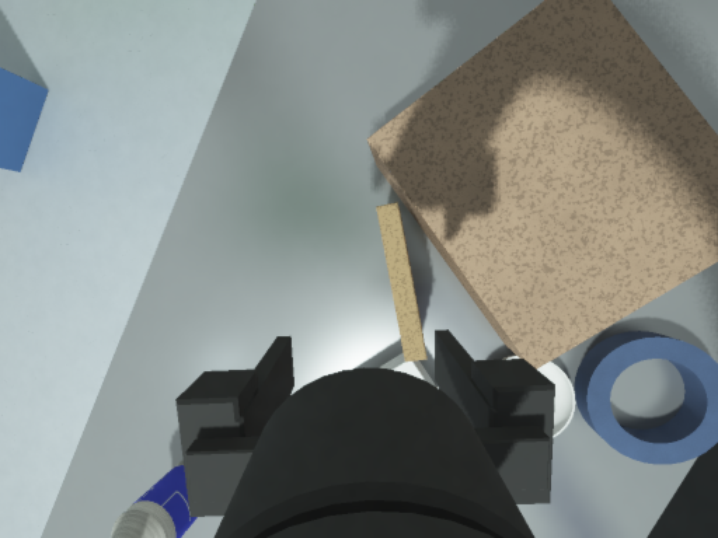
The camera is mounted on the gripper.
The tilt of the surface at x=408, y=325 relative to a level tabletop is 0°.
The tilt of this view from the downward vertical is 9°.
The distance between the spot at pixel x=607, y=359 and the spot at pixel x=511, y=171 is 19.5 centimeters.
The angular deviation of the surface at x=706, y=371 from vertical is 89°.
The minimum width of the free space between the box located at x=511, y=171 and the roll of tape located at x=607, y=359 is 4.7 centimeters.
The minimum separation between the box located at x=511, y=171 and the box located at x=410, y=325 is 0.9 centimeters.
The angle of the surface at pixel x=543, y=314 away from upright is 90°.
